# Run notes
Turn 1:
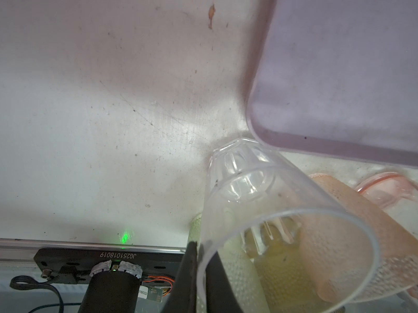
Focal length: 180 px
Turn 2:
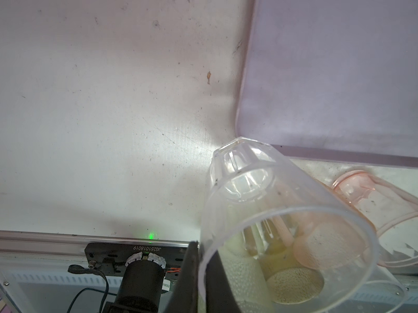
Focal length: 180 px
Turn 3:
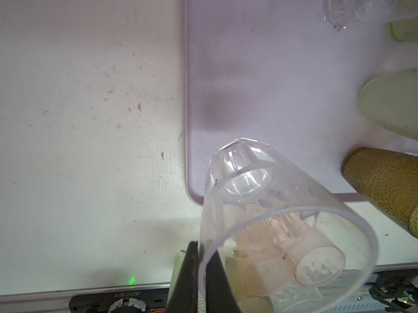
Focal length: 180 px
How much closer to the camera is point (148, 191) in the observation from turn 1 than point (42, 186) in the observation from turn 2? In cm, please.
5.4 centimeters
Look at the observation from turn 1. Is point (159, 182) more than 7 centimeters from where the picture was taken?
yes
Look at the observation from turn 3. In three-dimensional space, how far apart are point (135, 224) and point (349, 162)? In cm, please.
32.3 centimeters
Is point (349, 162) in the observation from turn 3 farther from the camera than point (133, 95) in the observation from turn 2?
yes
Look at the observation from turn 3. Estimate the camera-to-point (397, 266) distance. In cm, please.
38.5 centimeters
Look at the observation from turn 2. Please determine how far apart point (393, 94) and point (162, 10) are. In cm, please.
24.0 centimeters
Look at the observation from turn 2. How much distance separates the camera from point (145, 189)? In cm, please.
23.6 centimeters
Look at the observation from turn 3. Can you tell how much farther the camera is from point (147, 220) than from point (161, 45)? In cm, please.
8.0 centimeters
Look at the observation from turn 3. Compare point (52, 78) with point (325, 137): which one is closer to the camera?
point (52, 78)
